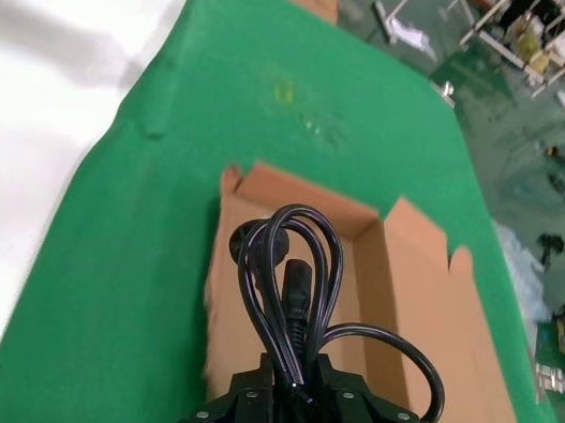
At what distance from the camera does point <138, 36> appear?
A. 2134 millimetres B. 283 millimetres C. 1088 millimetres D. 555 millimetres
D
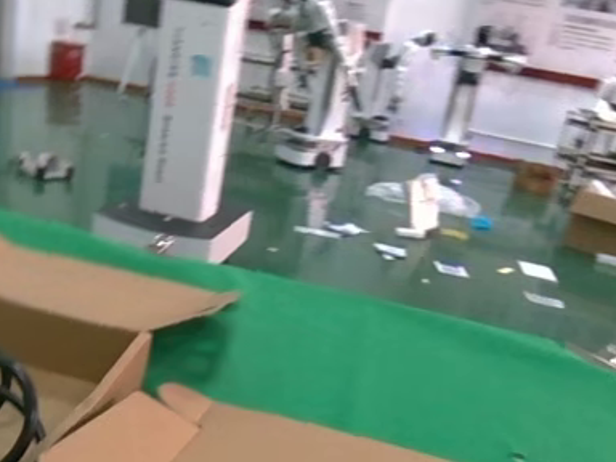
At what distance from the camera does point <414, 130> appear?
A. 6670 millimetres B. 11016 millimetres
A
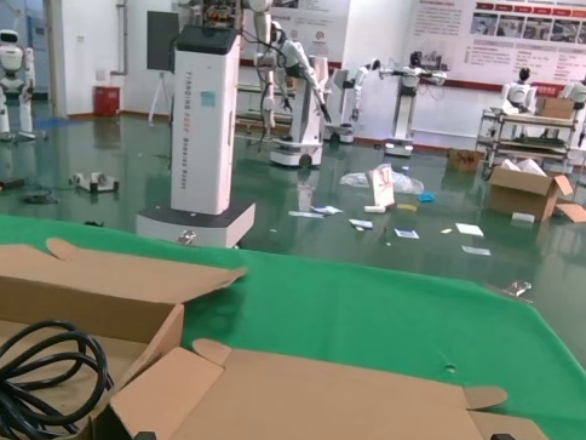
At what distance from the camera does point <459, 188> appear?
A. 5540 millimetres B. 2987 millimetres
A
